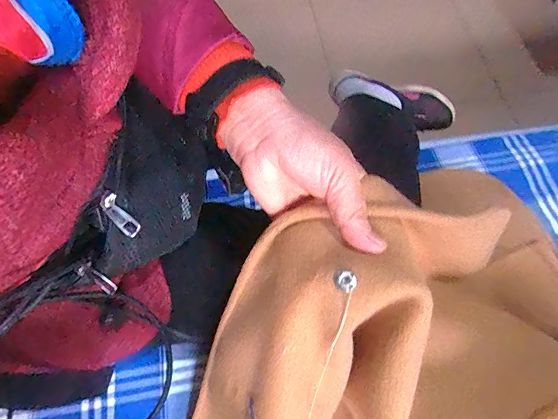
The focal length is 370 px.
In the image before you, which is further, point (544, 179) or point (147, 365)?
point (544, 179)

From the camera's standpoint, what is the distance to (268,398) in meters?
0.24

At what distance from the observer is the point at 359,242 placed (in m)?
0.23

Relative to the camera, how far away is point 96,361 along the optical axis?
1.189 feet

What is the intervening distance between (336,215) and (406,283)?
0.06 m

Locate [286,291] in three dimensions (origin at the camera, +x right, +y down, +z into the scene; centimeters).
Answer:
(0.5, 5.3, 23.6)

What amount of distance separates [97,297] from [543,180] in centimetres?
58.8

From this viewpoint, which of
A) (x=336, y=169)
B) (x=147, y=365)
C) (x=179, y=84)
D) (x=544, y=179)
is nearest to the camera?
(x=336, y=169)

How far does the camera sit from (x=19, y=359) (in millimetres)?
340

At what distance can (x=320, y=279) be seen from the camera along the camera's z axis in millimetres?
223

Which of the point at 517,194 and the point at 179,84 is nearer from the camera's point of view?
the point at 179,84

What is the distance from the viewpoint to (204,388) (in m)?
0.34

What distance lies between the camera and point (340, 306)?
0.719ft

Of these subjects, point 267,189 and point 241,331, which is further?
point 241,331

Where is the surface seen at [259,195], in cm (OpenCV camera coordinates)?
(-1.4, -1.0, 25.7)

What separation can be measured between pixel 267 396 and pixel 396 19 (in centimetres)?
93.5

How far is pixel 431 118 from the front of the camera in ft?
2.15

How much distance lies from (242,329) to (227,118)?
0.15m

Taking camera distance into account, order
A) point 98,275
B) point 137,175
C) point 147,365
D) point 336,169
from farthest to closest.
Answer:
point 147,365 > point 137,175 > point 98,275 > point 336,169

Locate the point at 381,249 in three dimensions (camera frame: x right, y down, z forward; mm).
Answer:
(64, 25, 229)

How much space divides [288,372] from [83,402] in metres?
0.31

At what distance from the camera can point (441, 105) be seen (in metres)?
0.65

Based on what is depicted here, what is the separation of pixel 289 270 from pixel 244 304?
60 mm
